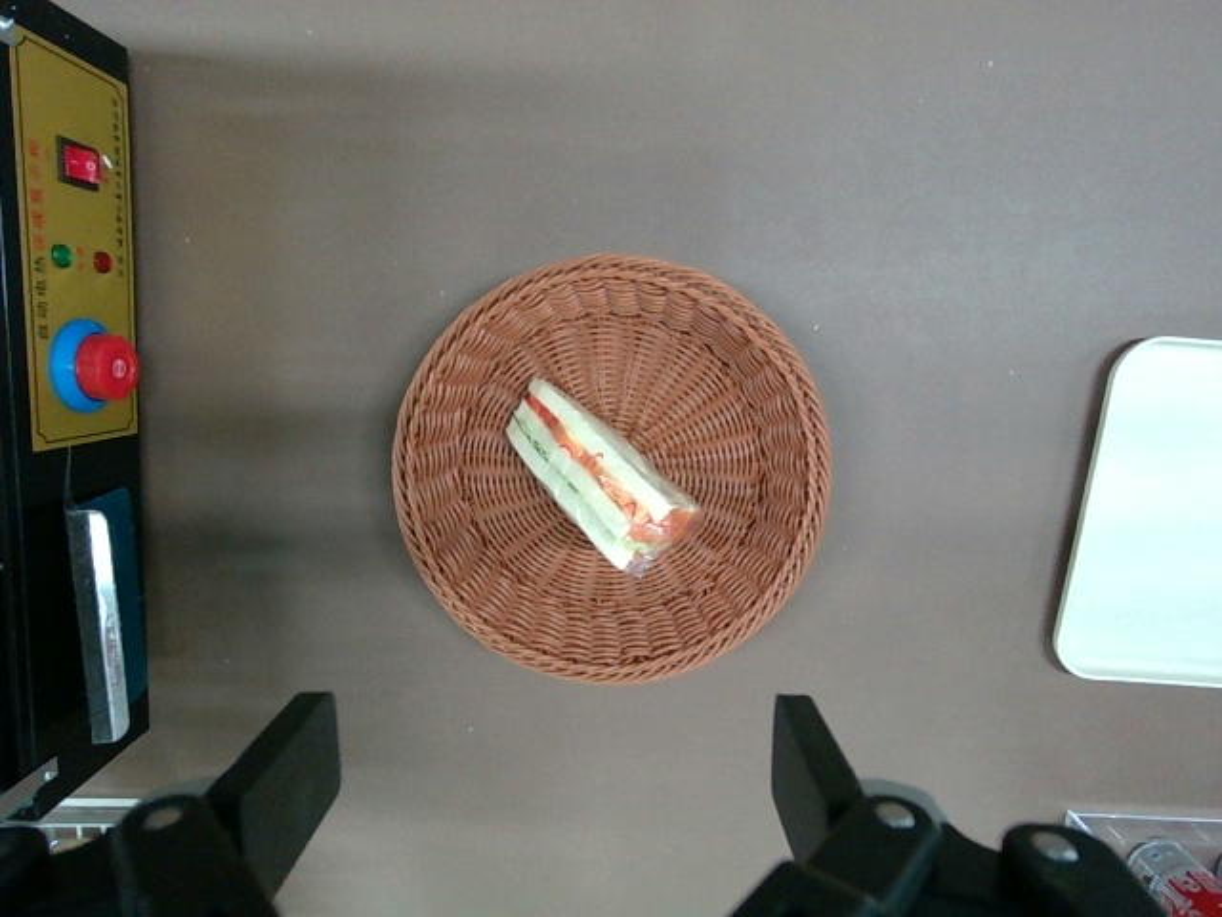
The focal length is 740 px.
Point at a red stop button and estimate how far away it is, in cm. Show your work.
Pixel: (107, 363)
Edge pixels: (106, 335), (106, 400)
Size in pixels = 400 - 335 = 65 px
Actual size: about 4.0 cm
Distance = focal length * actual size / size in pixels = 740 * 4.0 / 65 = 45.5 cm
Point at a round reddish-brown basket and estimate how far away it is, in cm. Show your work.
Pixel: (652, 342)
Edge pixels: (394, 468), (829, 468)
Size in pixels = 829 - 394 = 435 px
Actual size: about 29.1 cm
Distance = focal length * actual size / size in pixels = 740 * 29.1 / 435 = 49.5 cm
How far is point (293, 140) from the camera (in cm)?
50.4
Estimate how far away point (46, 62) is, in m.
0.41
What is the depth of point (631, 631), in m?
0.55
